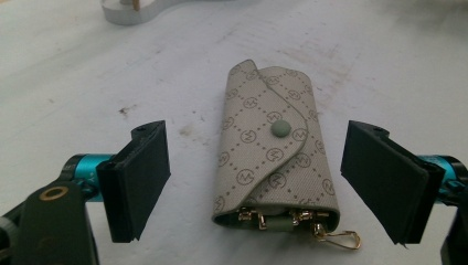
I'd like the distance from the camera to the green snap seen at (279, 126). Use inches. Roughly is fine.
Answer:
5
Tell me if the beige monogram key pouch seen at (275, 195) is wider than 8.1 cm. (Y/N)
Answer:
N
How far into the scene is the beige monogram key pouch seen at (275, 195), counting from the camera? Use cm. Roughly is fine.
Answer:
11
